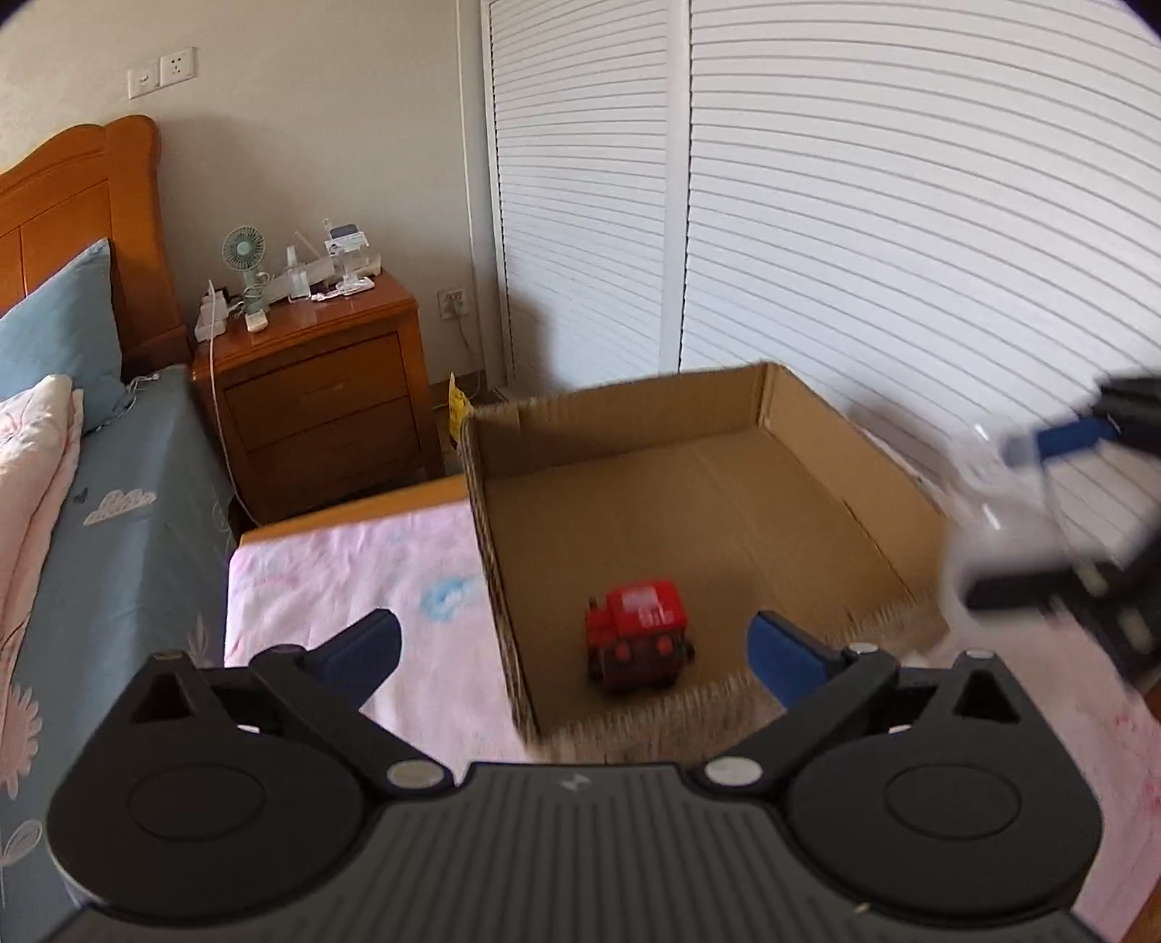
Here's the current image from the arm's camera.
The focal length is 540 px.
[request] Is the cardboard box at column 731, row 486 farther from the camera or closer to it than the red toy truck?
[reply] Farther.
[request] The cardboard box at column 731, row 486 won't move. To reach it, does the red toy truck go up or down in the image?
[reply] Up.
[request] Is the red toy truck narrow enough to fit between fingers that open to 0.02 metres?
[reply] No.
